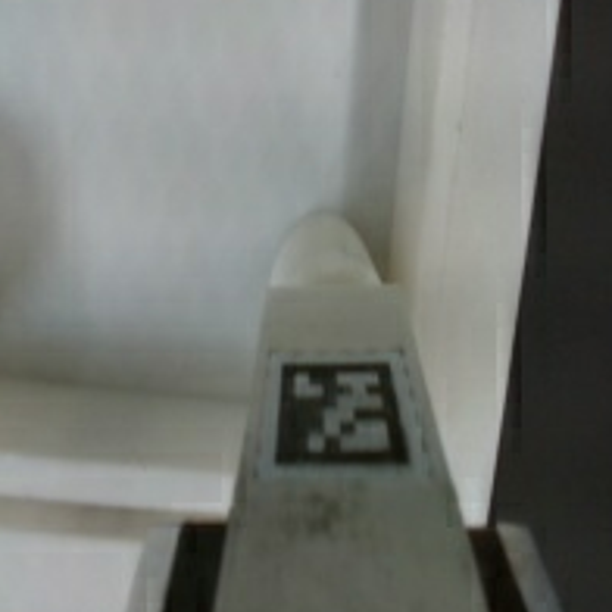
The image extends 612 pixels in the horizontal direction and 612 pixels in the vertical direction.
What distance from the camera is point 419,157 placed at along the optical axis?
12.2 cm

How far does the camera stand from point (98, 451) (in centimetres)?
12.4

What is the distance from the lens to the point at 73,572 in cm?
12.5

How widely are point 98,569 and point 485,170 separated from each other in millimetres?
110

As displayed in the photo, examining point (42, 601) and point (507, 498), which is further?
point (507, 498)

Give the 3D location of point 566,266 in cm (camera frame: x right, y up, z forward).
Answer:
(8.1, 0.7, 15.5)

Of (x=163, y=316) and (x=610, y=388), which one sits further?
(x=610, y=388)

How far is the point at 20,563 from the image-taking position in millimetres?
123

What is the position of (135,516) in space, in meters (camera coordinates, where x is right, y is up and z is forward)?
(-0.043, -0.030, 0.124)

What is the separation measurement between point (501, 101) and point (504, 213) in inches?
0.59

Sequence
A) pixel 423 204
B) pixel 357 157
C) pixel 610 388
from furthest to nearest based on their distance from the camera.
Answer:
pixel 610 388 → pixel 357 157 → pixel 423 204

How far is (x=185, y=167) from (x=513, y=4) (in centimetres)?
8.5

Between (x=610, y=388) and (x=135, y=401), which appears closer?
(x=135, y=401)

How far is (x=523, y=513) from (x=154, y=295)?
12.7 centimetres

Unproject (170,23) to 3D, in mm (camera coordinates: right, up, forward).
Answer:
(-35, 41, 128)

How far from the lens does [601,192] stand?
0.151 metres

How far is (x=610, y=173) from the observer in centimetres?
15.1

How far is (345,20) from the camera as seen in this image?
0.434 feet

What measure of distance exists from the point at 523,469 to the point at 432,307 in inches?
2.66

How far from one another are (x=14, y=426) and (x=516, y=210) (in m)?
0.129

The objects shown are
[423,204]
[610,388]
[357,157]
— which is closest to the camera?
[423,204]

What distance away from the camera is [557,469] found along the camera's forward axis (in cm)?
16.7

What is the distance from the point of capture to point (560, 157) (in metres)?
0.148
